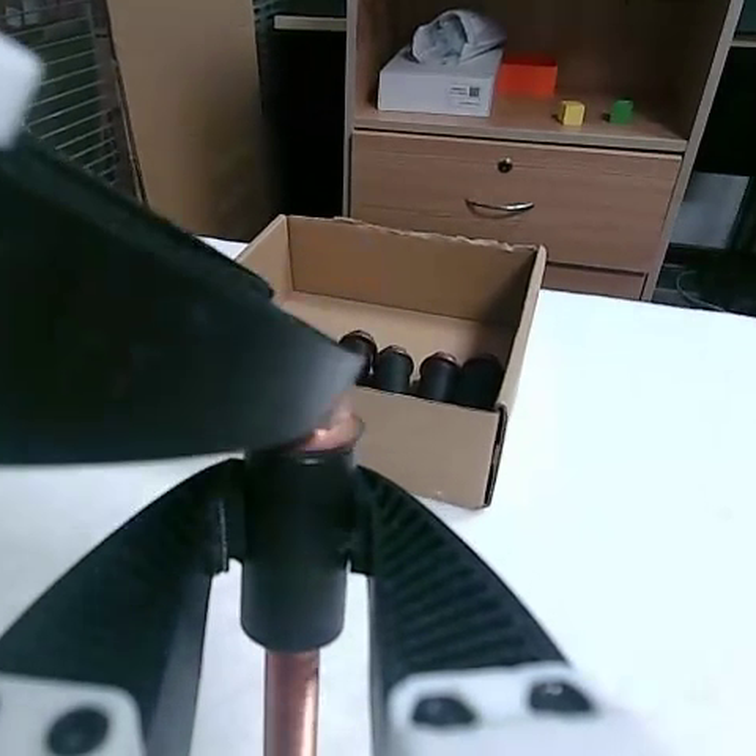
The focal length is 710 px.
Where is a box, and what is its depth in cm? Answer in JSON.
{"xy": [411, 87], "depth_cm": 115.9}
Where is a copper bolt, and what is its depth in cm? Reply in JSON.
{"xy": [293, 673], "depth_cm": 13.1}
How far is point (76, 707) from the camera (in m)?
0.074
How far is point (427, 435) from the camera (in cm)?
27.8
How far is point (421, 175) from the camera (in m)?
1.152
